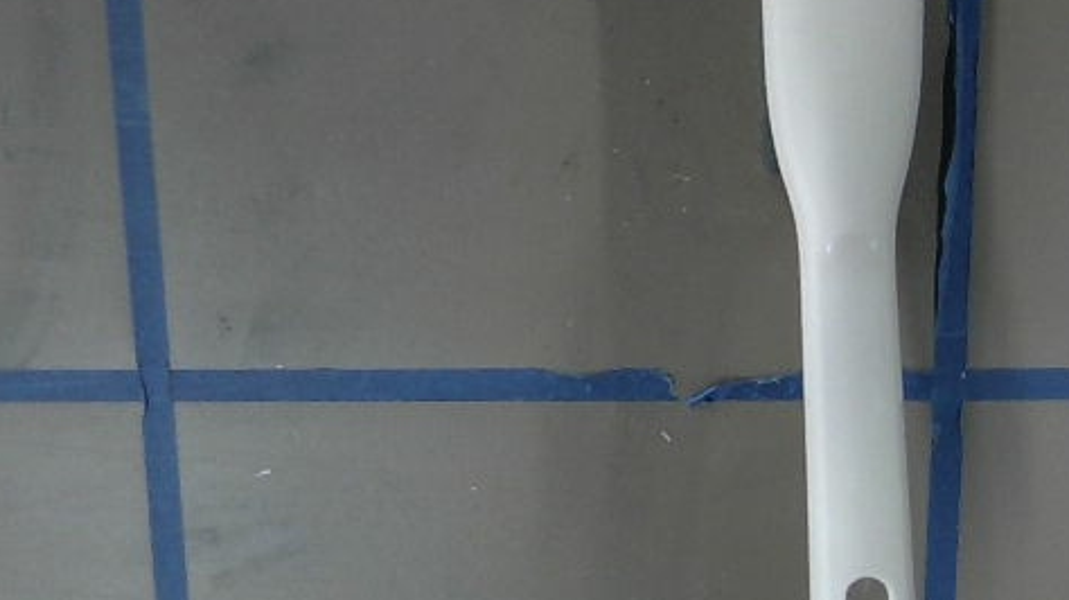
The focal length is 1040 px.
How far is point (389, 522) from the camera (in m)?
0.320
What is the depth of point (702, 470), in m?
0.319
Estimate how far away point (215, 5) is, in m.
0.295
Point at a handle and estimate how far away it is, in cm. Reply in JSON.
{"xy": [860, 540], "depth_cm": 24.0}
